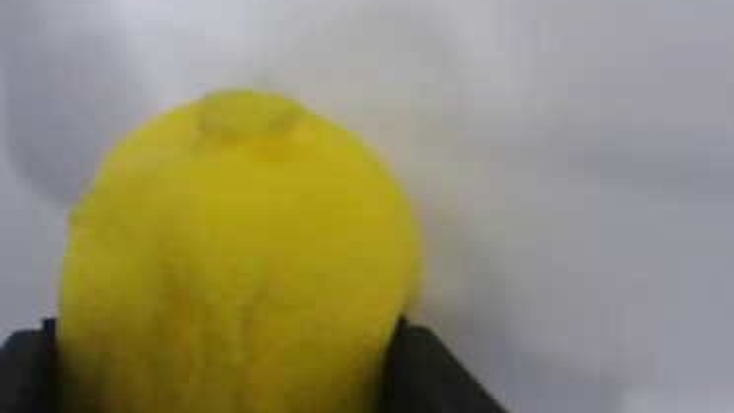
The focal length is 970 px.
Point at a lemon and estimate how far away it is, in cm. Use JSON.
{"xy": [241, 265], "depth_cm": 9.7}
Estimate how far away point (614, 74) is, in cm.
11.1
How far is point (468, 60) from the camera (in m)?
0.120
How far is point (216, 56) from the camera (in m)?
0.142
